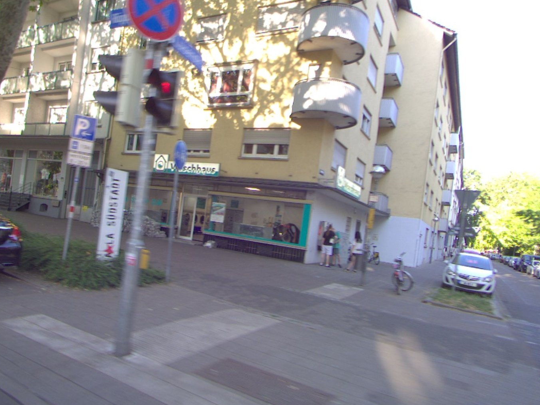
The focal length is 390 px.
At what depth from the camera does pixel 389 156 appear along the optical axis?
85.1 feet

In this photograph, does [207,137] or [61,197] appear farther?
[61,197]

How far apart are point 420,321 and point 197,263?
21.7 ft

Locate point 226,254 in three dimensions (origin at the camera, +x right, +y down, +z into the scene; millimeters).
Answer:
(-1815, 2069, 16106)

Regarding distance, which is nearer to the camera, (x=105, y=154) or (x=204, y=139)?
(x=204, y=139)

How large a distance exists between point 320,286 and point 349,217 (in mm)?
10688

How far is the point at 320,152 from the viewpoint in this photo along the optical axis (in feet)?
54.2

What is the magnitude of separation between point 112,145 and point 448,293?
18.0 m

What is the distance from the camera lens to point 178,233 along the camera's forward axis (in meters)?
19.6

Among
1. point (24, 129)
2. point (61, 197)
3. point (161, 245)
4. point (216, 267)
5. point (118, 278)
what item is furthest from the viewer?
point (24, 129)

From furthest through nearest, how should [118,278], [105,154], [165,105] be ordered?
1. [105,154]
2. [118,278]
3. [165,105]

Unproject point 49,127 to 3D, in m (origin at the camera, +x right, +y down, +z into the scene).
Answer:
(-13.72, -4.54, 23.56)

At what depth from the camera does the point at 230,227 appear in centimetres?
2220

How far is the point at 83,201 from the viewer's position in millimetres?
22476

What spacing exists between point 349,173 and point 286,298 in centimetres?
1307

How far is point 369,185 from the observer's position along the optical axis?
81.4 ft

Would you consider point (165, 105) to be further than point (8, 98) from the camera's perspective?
No

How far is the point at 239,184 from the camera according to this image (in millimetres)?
17145

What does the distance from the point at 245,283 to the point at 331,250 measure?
24.1ft

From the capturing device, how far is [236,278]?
399 inches

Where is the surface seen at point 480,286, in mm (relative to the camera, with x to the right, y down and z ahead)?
(7581, 2950, 14945)

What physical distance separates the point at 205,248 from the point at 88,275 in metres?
10.8

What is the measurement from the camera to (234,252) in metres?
17.4
